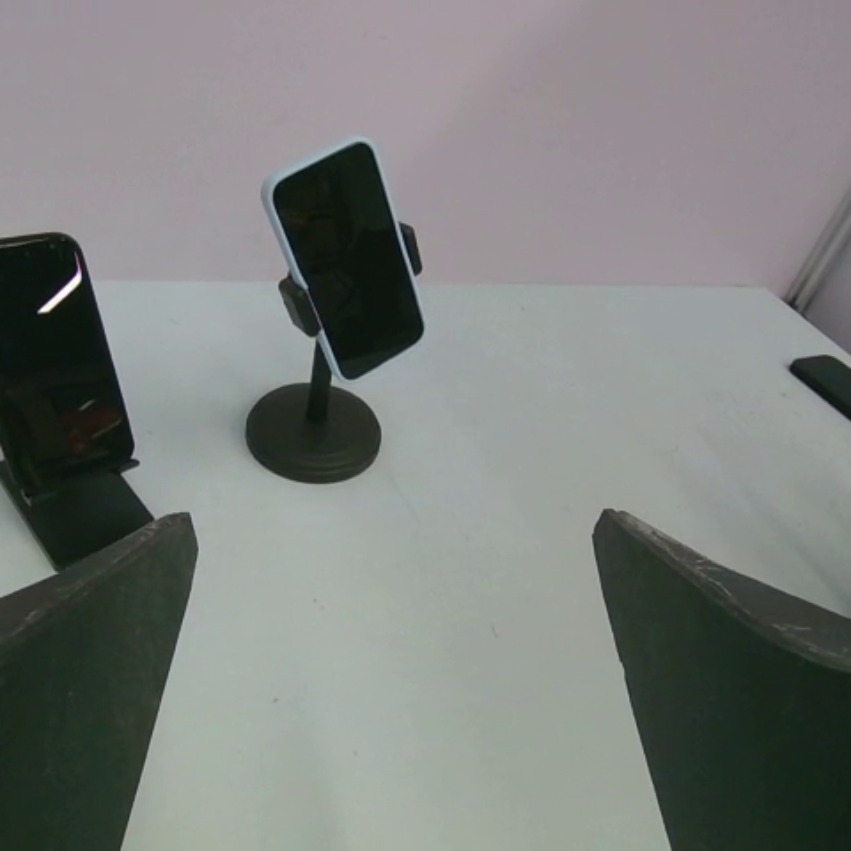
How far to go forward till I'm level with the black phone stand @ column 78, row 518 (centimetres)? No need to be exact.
17cm.
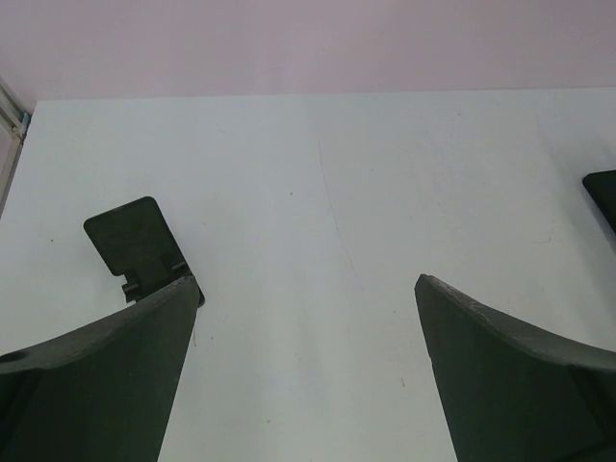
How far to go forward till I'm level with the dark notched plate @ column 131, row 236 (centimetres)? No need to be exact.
15cm.
